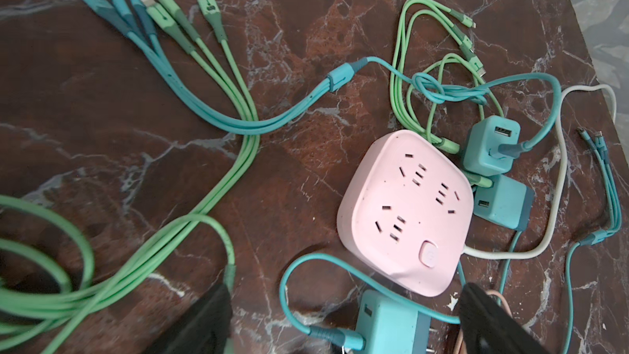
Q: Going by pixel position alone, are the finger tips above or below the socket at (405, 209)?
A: below
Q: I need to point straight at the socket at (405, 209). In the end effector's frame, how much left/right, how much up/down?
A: right by 46 millimetres / down by 35 millimetres
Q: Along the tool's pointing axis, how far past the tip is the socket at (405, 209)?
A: around 90 millimetres
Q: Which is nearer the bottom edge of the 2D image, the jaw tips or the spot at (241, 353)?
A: the spot at (241, 353)
